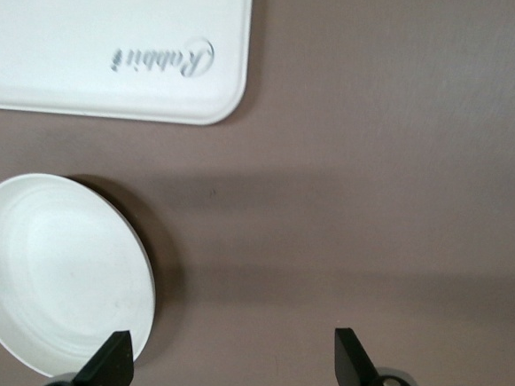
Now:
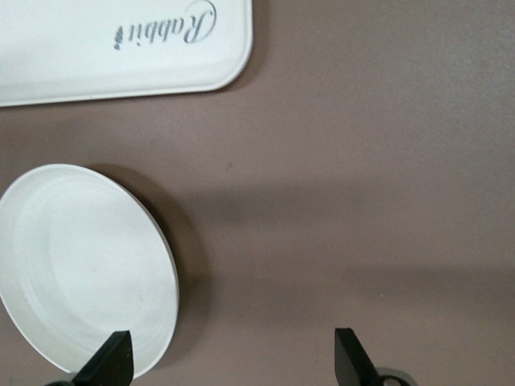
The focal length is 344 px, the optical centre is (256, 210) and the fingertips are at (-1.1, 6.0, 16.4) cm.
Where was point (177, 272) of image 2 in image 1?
[154, 281]
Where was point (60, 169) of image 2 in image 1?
[44, 179]
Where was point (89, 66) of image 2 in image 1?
[85, 82]
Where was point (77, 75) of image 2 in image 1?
[71, 89]
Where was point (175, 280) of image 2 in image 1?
[152, 289]
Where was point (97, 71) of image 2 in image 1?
[93, 88]
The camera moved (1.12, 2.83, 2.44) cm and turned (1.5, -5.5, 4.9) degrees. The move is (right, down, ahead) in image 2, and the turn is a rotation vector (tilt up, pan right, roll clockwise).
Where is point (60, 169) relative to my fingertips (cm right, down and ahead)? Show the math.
In image 1: (44, 179)
Lens distortion: small
Corrected for the turn = (44, 179) rotated by (-1.5, 5.5, -4.9) degrees = (86, 205)
Disparity in y = 205 − 169 = 36 px
Pixels from centre = 205 − 210 = -5 px
Depth = (focal length × move down − pixels from centre × move ahead) / disparity = (344 × 2.83 − (-5) × 2.44) / 36 = (973.52 − (-12.2)) / 36 = 985.72 / 36 = 27.4 cm
Right of the camera ≈ -15.8 cm
Down from the camera ≈ -3.4 cm
From the fingertips = (right, down, depth) − fingertips = (-15.8, -3.4, 27.4) − (-1.1, 6.0, 16.4) = (-14.7, -9.4, 11.0) cm
If I closed now, would that point be between the fingertips? no
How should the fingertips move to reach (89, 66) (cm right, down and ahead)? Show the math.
In image 1: (85, 82)
Lens distortion: small
Corrected for the turn = (85, 82) rotated by (-1.5, 5.5, -4.9) degrees = (116, 110)
Disparity in y = 110 − 66 = 44 px
Pixels from centre = 110 − 210 = -100 px
Depth = (focal length × move down − pixels from centre × move ahead) / disparity = (344 × 2.83 − (-100) × 2.44) / 44 = (973.52 − (-244)) / 44 = 1217.52 / 44 = 27.7 cm
Right of the camera ≈ -13.6 cm
Down from the camera ≈ -11.8 cm
From the fingertips = (right, down, depth) − fingertips = (-13.6, -11.8, 27.7) − (-1.1, 6.0, 16.4) = (-12.5, -17.8, 11.3) cm
If I closed now, would that point be between the fingertips? no
